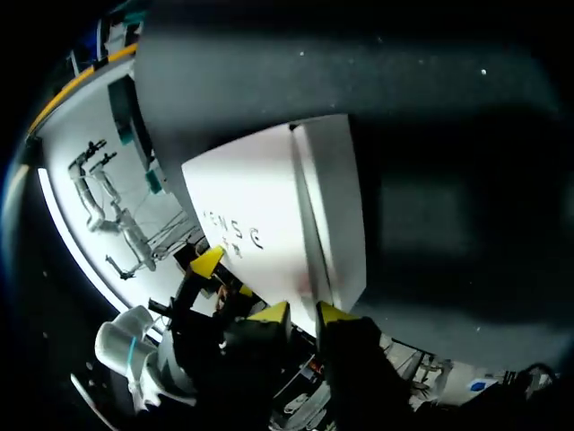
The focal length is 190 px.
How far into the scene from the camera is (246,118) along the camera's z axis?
13.1cm

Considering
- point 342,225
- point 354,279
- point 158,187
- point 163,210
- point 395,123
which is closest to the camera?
point 395,123

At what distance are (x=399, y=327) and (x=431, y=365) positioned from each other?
8.323ft

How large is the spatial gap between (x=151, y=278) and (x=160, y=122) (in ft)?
10.043

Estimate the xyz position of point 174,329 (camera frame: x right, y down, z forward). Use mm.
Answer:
(-135, 106, 149)

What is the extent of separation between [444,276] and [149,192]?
314.3cm

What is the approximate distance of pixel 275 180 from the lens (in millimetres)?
81

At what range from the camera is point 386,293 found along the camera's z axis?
0.494 ft

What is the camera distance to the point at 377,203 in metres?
0.106

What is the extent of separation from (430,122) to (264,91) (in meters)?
0.106

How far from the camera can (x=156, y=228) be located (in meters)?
2.314

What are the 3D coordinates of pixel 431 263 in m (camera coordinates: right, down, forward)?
(0.087, 0.022, 0.101)

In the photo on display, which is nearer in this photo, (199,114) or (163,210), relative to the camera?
(199,114)

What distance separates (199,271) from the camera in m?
0.167

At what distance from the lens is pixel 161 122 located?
28.4 centimetres

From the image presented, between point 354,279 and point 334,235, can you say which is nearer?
point 334,235

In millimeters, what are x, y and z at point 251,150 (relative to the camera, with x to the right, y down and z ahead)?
(-23, -39, 83)

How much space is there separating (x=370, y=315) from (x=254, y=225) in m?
0.168

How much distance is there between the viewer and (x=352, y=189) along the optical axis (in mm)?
97

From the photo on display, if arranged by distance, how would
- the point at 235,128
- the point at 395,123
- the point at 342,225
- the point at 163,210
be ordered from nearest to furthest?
the point at 395,123, the point at 342,225, the point at 235,128, the point at 163,210

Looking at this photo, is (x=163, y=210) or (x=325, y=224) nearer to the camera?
(x=325, y=224)

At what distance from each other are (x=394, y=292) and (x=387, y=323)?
2.67 inches

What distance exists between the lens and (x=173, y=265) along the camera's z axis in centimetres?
263.5
